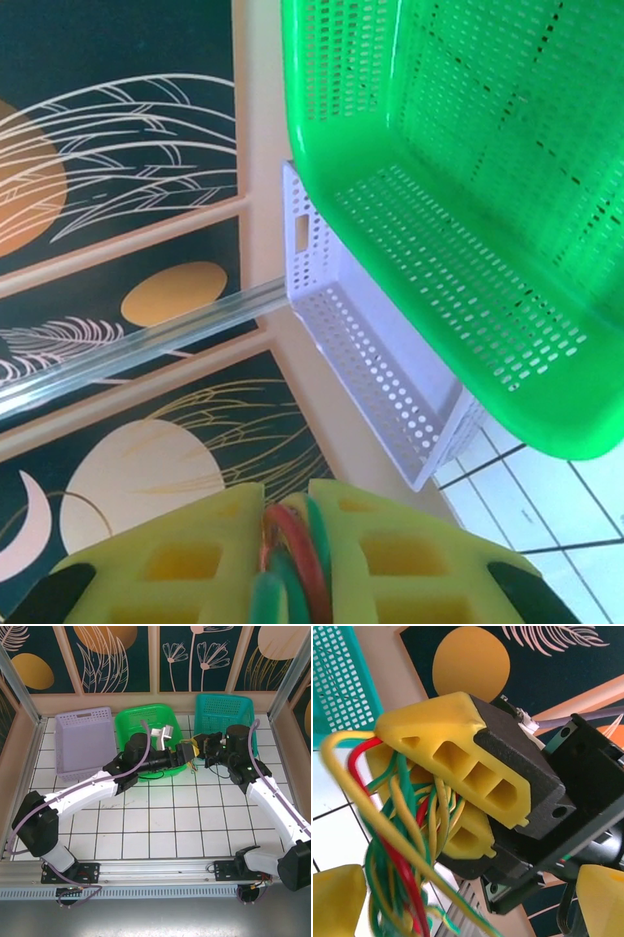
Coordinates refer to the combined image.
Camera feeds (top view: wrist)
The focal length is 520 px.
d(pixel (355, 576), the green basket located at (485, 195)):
40.9 centimetres
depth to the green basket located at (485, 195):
42.5 centimetres
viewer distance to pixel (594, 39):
30.0 centimetres
